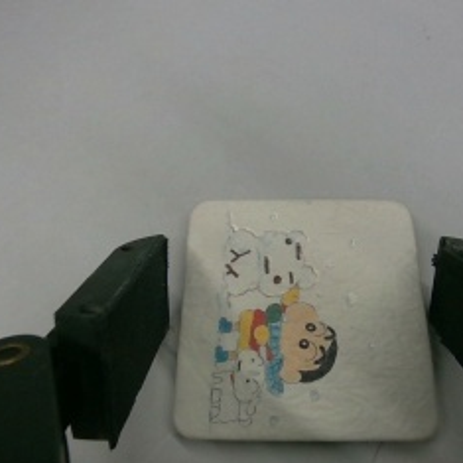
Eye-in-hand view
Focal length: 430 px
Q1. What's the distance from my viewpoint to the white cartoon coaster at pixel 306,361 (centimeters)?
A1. 9.6 cm.

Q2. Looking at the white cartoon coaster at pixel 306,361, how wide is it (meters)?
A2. 0.053 m.

